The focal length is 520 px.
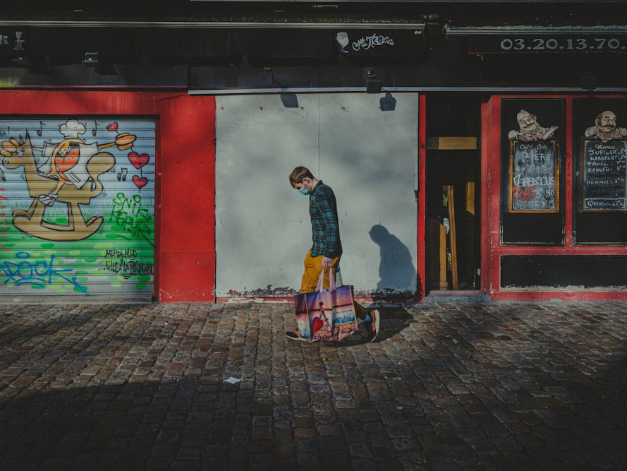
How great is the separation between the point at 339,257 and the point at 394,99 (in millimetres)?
3310

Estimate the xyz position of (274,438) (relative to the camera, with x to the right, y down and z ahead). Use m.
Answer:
(-0.27, 1.38, 3.58)

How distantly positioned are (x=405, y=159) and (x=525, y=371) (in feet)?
12.9

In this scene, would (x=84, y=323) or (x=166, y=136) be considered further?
(x=166, y=136)

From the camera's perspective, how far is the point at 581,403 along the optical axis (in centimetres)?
415

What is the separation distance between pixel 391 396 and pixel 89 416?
234 centimetres

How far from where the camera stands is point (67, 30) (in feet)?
24.7

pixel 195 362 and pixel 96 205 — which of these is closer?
pixel 195 362

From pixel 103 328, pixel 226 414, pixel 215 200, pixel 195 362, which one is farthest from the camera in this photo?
pixel 215 200

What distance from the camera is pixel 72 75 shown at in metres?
7.73

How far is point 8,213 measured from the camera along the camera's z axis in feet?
26.0

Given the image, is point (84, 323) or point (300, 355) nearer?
point (300, 355)

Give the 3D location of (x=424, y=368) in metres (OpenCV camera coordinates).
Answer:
(1.07, 1.27, 5.03)

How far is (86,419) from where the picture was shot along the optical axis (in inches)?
150

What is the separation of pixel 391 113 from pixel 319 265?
3.24 metres

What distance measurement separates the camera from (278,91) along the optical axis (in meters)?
7.85

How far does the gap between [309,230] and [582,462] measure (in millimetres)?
5179

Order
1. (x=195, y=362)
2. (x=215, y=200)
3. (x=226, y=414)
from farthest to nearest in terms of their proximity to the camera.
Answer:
(x=215, y=200)
(x=195, y=362)
(x=226, y=414)

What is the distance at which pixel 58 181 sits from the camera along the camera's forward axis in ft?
26.1

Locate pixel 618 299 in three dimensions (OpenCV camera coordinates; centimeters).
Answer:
(466, 97, 804)

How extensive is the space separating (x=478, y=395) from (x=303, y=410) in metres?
1.48

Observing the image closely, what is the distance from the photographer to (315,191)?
5.72 meters

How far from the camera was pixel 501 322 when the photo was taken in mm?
6793
